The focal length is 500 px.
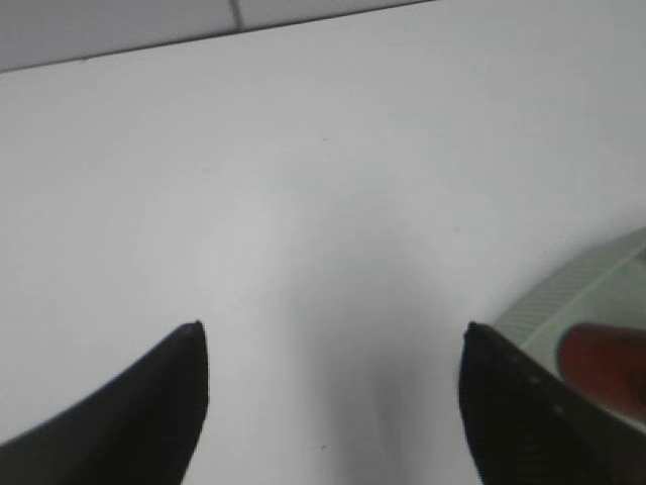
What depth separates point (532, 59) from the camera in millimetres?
324

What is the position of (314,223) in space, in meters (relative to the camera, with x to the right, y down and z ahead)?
(-0.005, -0.001, 0.293)

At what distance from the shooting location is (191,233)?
290 millimetres

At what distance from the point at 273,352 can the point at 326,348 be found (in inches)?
1.21

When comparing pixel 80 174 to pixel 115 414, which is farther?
pixel 80 174

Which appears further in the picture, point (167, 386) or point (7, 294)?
point (7, 294)

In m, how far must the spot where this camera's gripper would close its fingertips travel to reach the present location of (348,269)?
0.173

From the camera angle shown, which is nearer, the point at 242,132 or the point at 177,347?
the point at 177,347

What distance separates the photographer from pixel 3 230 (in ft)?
0.959

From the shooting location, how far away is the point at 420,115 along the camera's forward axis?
1.020ft

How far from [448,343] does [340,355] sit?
0.063 m

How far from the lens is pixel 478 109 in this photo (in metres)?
0.316

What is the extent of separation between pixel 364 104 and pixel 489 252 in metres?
0.117

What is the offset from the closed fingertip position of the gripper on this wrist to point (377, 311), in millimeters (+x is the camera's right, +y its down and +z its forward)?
(29, 18, 169)

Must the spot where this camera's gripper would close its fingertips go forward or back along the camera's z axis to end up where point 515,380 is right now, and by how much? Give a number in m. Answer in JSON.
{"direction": "back", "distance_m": 0.030}

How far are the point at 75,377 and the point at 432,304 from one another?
0.206 metres

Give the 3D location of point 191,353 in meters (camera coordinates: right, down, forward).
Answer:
(-0.028, 0.027, 0.105)

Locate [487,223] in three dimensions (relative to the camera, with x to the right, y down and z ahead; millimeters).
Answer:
(99, -1, 301)

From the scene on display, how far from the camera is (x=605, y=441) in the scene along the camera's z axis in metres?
0.072

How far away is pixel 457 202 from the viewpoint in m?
0.303

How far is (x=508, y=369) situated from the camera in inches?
3.72

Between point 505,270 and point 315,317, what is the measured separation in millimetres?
116

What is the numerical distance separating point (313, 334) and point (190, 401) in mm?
186

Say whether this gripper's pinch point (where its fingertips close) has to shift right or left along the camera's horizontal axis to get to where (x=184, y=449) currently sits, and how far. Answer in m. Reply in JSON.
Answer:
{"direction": "left", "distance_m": 0.031}

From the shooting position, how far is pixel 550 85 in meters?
0.319
